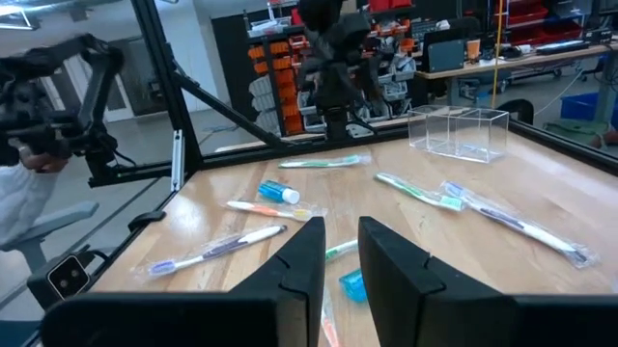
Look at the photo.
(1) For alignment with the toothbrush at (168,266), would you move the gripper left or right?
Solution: Left for the toothbrush at (168,266).
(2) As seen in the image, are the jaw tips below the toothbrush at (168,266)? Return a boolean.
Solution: False.
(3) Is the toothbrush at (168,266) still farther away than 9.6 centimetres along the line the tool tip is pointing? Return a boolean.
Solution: True
